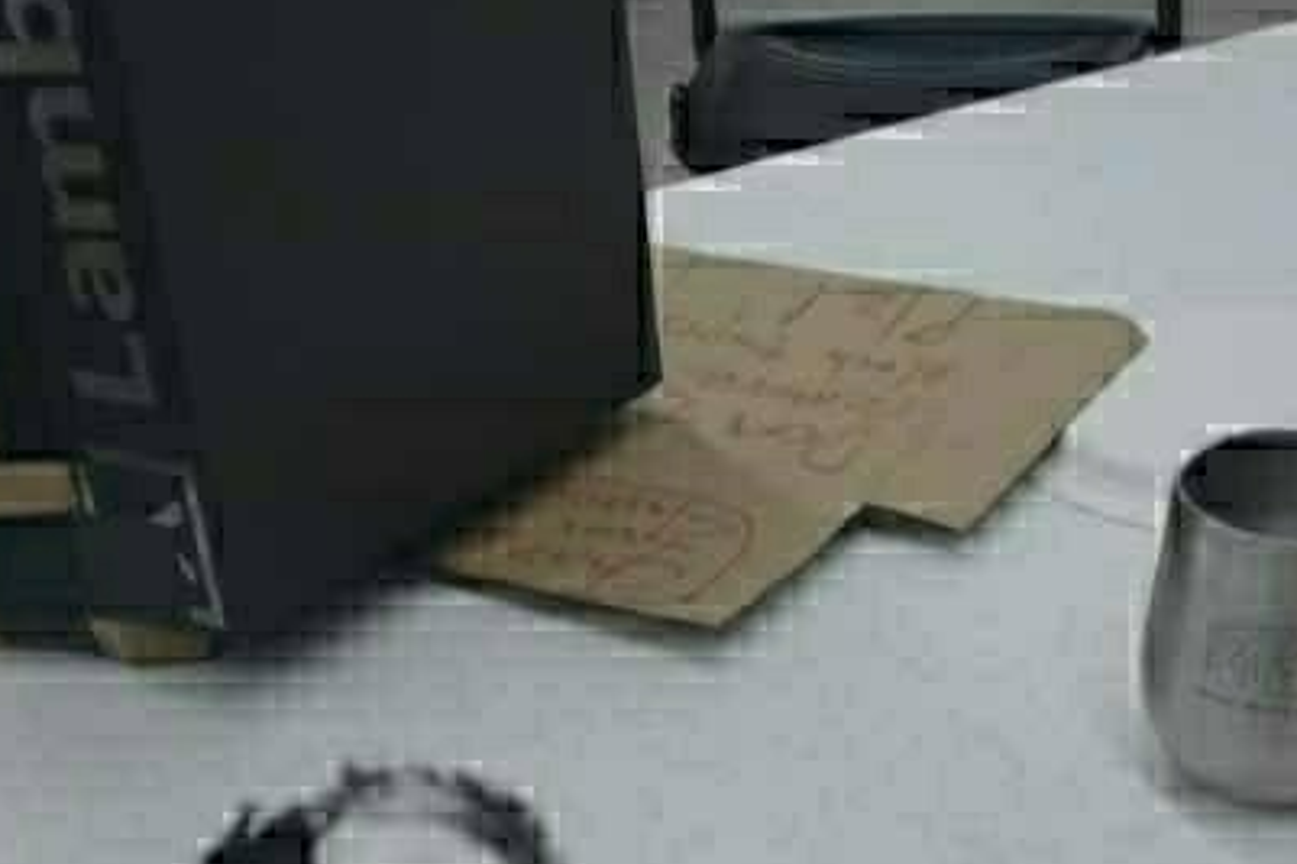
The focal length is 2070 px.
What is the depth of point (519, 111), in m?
0.78
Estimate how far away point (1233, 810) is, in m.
0.66
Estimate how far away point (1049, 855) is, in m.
0.66
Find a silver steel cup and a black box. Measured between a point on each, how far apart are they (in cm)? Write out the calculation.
Silver steel cup: pixel (1259, 616), depth ~ 61.5 cm
Black box: pixel (260, 273), depth ~ 70.9 cm
Offset in the image plane ~ 32.9 cm
Depth offset = 70.9 - 61.5 = 9.4 cm
Total distance = sqrt(offset in the image plane**2 + depth offset**2) = sqrt(32.9**2 + 9.4**2) = 34.2 cm
